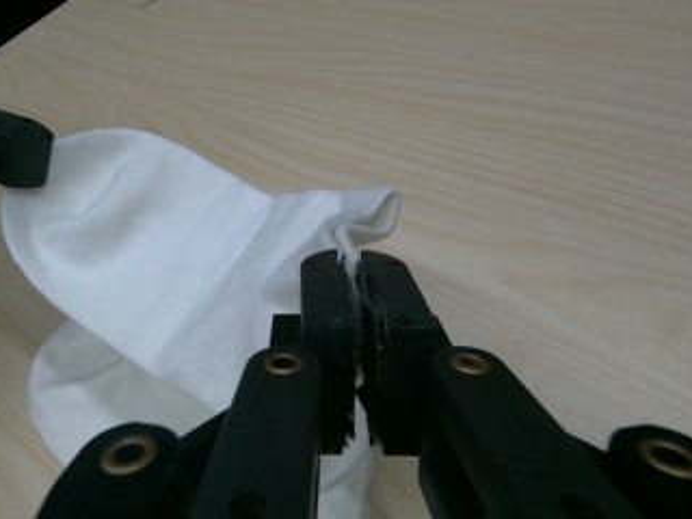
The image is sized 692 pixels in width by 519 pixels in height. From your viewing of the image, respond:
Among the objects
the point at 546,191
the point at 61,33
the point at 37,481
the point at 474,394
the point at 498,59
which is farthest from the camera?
the point at 61,33

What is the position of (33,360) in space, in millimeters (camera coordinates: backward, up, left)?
(-215, -49, 151)

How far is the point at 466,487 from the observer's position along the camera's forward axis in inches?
2.49

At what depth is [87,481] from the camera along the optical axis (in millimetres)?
49

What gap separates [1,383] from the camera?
0.210 m

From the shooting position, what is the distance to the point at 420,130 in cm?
26.7

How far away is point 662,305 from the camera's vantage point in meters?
0.191

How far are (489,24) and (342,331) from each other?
12.03 inches

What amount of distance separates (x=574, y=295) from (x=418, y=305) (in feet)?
0.463

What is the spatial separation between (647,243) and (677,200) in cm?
2.9

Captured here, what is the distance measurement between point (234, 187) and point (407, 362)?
0.400 ft

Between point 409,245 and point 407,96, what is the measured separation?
11.1 cm

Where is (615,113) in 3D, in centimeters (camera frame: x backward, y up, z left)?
(-25.4, 7.6, -13.9)

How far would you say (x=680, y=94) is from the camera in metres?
0.255

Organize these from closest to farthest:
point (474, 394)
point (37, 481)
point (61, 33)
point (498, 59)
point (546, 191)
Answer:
point (474, 394)
point (37, 481)
point (546, 191)
point (498, 59)
point (61, 33)

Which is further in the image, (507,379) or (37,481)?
(37,481)

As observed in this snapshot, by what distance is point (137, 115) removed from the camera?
317 millimetres

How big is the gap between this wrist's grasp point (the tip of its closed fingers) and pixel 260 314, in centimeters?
3.5

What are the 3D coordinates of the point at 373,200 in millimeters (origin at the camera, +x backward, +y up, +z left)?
(-132, 17, -7)

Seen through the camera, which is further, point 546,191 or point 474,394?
point 546,191

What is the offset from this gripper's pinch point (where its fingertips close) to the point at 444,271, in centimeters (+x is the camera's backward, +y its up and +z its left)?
(-10.0, 0.1, -4.3)

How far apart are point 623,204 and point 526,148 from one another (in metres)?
0.053

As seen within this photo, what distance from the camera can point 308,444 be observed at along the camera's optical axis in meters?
0.055

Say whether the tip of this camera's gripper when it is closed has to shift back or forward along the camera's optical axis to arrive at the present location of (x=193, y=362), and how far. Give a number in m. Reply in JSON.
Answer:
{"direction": "forward", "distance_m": 0.028}

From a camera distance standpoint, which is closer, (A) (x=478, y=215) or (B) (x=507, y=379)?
(B) (x=507, y=379)

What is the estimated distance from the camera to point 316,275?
92 mm

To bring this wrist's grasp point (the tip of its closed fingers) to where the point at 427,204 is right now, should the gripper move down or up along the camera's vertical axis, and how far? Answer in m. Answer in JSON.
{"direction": "up", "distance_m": 0.034}
